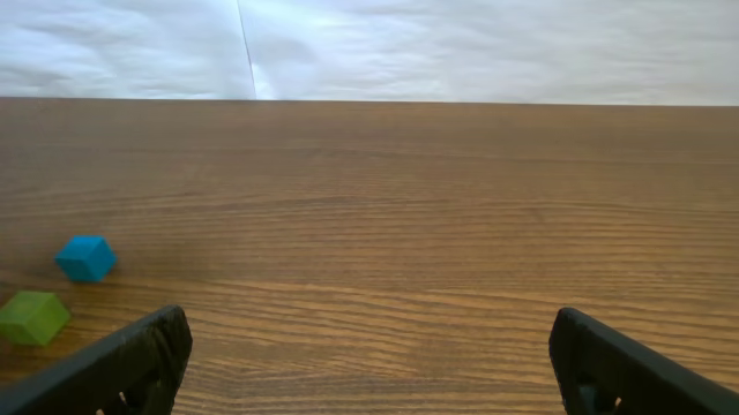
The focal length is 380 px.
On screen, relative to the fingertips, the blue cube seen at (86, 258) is higher.
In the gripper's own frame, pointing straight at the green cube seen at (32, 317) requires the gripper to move down.
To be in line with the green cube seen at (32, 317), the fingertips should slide 22.5 centimeters left.
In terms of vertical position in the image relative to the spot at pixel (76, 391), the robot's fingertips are further up.
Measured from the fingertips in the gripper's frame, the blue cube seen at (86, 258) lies 22.8 centimeters left, 10.1 centimeters down and 16.8 centimeters forward.
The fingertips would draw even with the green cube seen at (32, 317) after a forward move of 10.9 centimeters.
